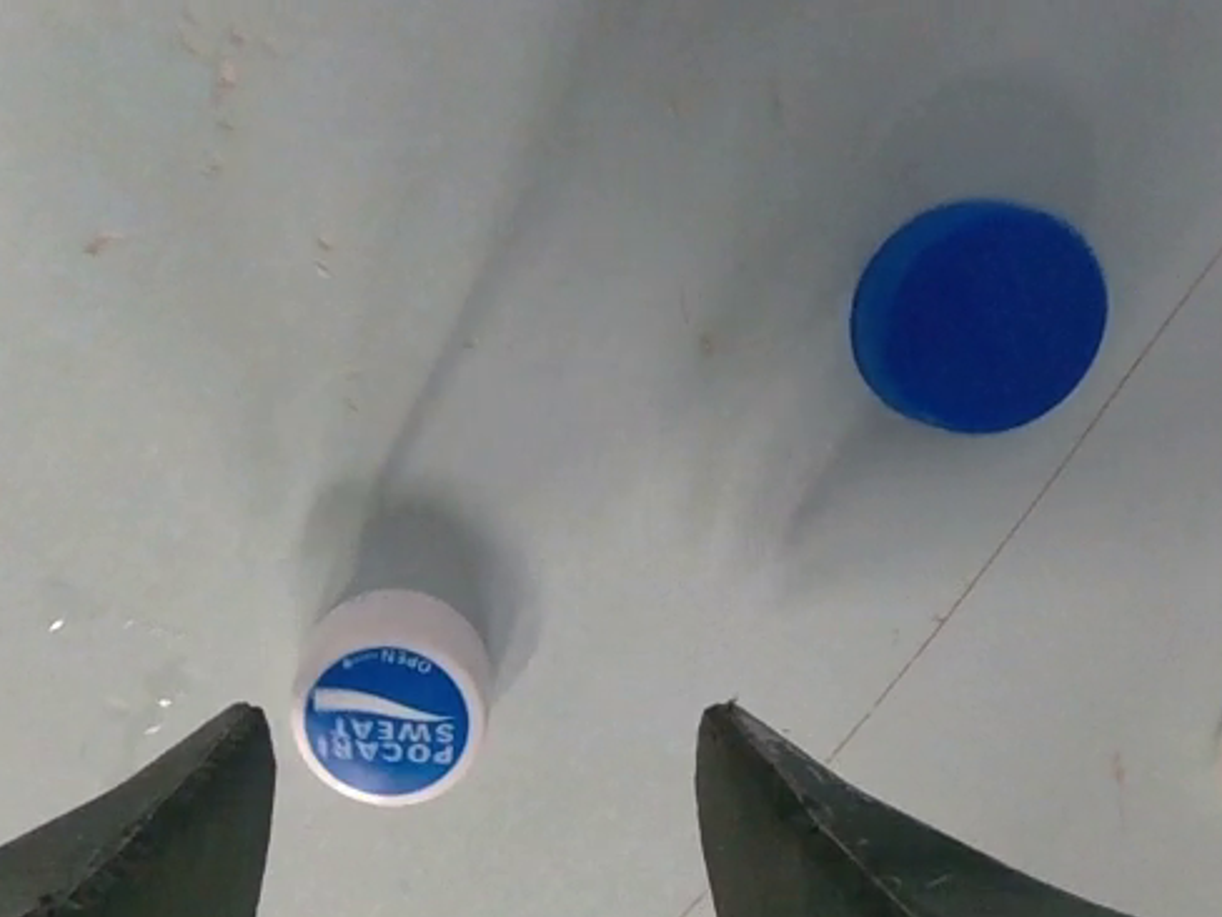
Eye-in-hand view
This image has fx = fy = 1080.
Moving the white bottle cap near [394, 680] over to the blue cap near [975, 324] requires a horizontal shift in the frame to the right.
The way the blue cap near [975, 324] must go, vertically in the frame, to land at the white bottle cap near [394, 680] is down.
